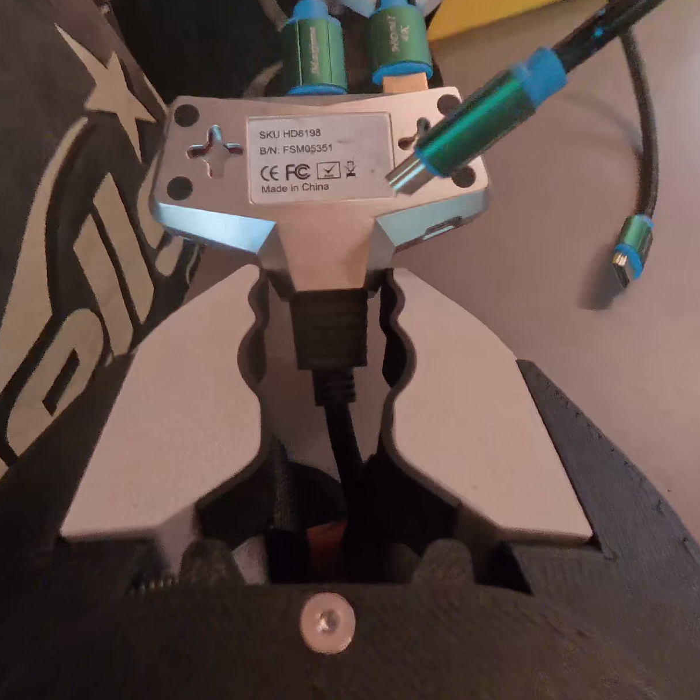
**Question:** The inner plug at column 315, row 55 — depth? Answer in a sentence.
**Answer:** That's 5.2 inches.

**Question:** Could you estimate how far the loose plug at column 472, row 132 is from the camera? Answer in a sentence.
**Answer:** It's 3.9 inches away.

**Question:** How far is the spot at pixel column 87, row 665 to the inner plug at column 315, row 55? Answer in a sentence.
**Answer:** It comes to 5.9 inches.

**Question:** Is the spot at pixel column 77, row 13 more than 5.1 inches from where the picture was taken?
**Answer:** yep

**Question:** How much farther off is the spot at pixel column 452, row 285 than the spot at pixel column 180, row 231? Tell me briefly.
**Answer:** 4.0 inches farther.

**Question:** Who is nearer to the camera, the outer plug at column 397, row 44 or the spot at pixel column 87, row 665? Answer in a sentence.
**Answer:** The spot at pixel column 87, row 665 is closer.

**Question:** How far away from the viewer does the silver switch at column 316, row 168 sit? Tell me briefly.
**Answer:** 5.0 inches.

**Question:** What's the distance from my viewpoint to the spot at pixel column 510, row 538? Tell me briefly.
**Answer:** Somewhere near 2.6 inches.

